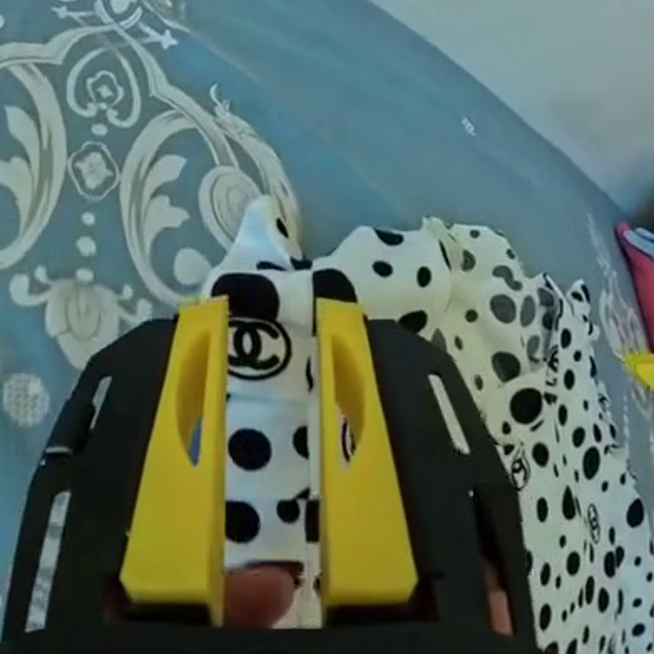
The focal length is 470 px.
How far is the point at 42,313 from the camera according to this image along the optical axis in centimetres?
17.0

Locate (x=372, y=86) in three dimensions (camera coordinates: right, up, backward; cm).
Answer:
(4.5, 21.4, -39.1)

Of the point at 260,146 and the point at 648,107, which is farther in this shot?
the point at 648,107

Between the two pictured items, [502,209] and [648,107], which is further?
[648,107]

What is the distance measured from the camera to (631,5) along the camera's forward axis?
18.97 inches

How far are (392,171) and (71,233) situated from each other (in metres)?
0.25

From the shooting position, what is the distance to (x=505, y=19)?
1.684 ft

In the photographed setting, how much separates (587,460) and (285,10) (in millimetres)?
508

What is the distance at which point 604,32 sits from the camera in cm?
52.9

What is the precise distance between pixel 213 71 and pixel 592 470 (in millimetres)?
494

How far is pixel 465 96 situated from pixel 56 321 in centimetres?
53.8

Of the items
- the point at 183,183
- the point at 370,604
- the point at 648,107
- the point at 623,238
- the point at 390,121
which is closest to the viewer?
the point at 370,604

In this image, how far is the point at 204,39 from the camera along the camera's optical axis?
277mm

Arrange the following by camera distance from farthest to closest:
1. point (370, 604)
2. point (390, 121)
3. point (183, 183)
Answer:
point (390, 121), point (183, 183), point (370, 604)

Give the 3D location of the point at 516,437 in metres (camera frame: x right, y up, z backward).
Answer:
(0.155, -0.088, -0.363)

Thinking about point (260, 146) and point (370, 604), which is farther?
point (260, 146)

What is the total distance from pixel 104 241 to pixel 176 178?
0.06 meters

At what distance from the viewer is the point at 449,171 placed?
0.42m

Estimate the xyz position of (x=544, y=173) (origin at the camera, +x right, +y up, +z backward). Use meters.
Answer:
(0.324, 0.221, -0.637)

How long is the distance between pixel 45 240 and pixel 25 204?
20 mm

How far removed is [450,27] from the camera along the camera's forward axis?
0.52m

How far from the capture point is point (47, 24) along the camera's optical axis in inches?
8.07

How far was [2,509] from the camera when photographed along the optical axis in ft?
0.45
